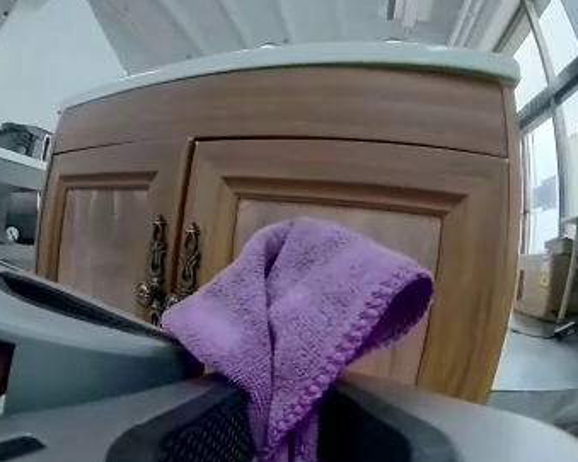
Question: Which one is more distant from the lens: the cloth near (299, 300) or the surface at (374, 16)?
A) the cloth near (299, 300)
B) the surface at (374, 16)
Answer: B

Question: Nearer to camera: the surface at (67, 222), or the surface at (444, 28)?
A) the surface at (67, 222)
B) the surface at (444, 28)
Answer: A

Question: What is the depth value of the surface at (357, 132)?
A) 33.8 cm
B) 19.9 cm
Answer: B

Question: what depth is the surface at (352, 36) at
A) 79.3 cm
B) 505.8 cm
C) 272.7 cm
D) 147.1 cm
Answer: B

